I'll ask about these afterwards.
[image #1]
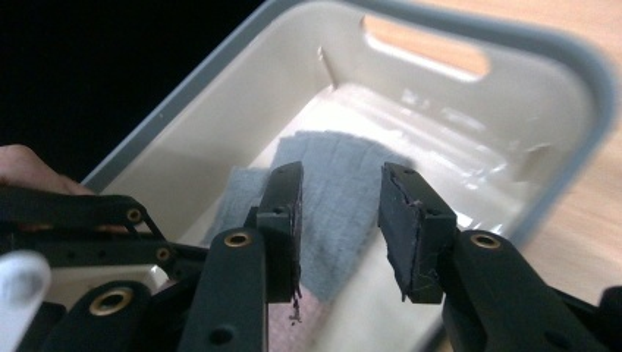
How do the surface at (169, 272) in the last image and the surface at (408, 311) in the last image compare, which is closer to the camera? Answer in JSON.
{"result": "surface at (169, 272) in the last image"}

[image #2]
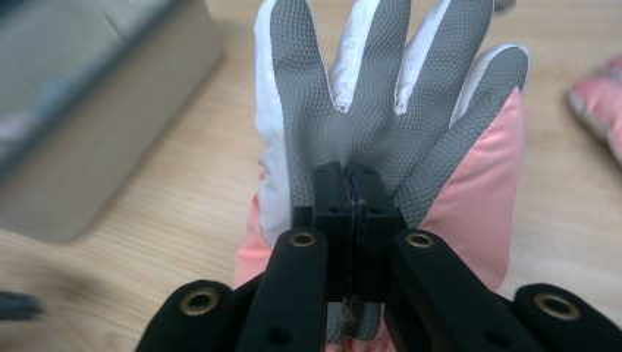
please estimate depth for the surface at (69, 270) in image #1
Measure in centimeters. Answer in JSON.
{"result_cm": 11.7}

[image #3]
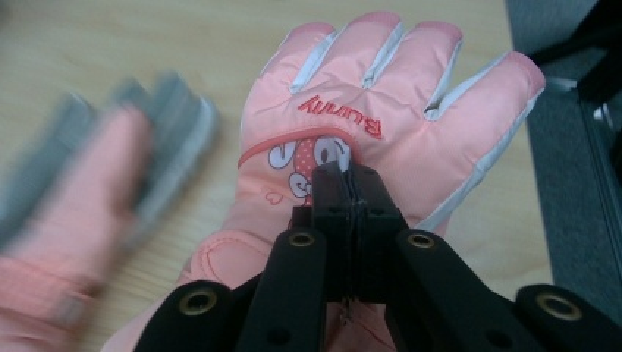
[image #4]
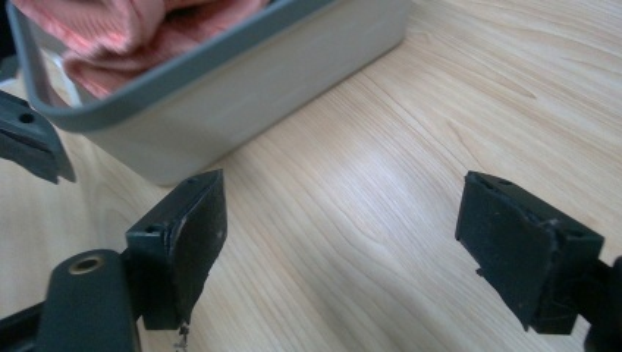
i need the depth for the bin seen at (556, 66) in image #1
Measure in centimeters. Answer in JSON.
{"result_cm": 12.5}

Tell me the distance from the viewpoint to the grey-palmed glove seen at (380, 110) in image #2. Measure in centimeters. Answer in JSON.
{"result_cm": 13.7}

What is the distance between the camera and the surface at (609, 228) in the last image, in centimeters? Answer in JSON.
{"result_cm": 16.8}

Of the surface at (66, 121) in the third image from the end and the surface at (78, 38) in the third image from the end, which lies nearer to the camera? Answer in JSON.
{"result": "surface at (66, 121) in the third image from the end"}

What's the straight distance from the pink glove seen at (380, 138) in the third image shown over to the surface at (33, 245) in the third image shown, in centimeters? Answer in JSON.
{"result_cm": 18.7}

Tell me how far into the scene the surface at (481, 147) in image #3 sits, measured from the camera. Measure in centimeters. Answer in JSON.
{"result_cm": 13.0}

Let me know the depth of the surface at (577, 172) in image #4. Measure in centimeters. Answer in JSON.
{"result_cm": 18.7}

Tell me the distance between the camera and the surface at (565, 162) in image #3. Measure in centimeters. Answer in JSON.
{"result_cm": 97.8}

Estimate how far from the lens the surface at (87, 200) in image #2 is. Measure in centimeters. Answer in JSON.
{"result_cm": 23.7}

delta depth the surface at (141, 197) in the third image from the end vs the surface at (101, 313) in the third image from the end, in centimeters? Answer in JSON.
{"result_cm": 4.8}

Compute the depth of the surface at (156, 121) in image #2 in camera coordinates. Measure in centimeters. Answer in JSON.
{"result_cm": 27.7}

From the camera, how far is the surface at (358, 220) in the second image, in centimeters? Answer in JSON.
{"result_cm": 8.1}

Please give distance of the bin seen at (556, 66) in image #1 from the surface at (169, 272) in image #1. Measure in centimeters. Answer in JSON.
{"result_cm": 18.2}

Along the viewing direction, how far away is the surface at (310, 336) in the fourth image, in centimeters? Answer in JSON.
{"result_cm": 16.5}

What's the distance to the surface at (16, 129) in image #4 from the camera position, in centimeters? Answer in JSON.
{"result_cm": 8.3}

